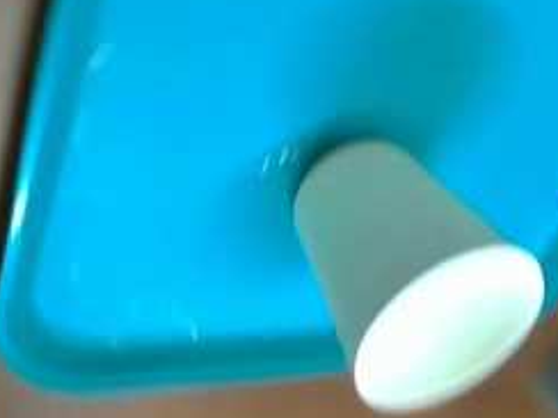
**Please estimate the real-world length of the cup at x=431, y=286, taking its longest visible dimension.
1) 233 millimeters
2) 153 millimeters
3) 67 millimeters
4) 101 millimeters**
4

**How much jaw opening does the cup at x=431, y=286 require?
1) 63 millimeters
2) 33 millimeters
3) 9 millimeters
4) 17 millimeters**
1

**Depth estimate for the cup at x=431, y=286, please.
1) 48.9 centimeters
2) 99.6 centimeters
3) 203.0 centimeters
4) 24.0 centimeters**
4

